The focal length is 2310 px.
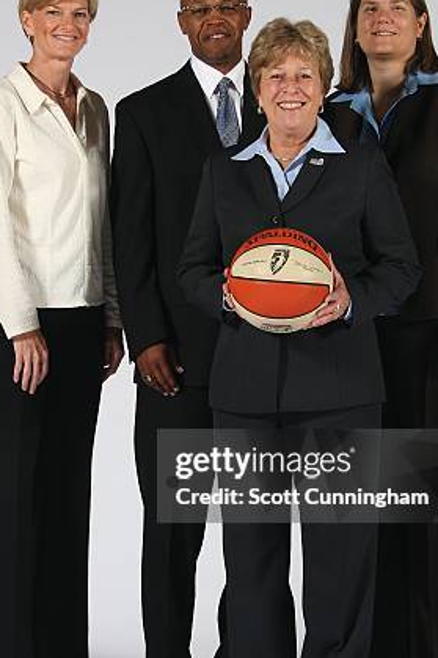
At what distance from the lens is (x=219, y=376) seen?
15.7 feet

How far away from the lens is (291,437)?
4755 mm

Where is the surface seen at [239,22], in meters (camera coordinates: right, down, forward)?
(0.05, -0.68, 5.10)

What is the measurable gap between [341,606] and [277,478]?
299 millimetres

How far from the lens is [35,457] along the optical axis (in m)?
5.00

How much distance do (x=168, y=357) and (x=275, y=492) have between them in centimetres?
45

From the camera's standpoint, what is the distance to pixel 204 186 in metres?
4.85

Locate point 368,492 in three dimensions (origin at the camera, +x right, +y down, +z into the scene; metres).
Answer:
(0.31, 0.34, 4.81)

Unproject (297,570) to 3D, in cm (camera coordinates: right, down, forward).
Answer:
(22, 68, 650)

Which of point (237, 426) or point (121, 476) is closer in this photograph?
point (237, 426)

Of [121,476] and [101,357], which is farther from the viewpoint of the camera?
[121,476]

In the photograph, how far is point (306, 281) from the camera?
4.55 meters

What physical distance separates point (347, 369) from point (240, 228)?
1.21ft

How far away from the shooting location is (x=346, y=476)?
4747 mm

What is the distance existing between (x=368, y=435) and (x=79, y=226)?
80 cm

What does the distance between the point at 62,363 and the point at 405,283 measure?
79cm

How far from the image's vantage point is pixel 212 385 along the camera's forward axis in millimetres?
4798

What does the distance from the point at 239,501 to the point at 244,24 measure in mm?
1080

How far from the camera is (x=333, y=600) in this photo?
4.78 metres

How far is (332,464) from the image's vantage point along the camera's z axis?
4739mm

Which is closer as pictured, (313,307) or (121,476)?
(313,307)
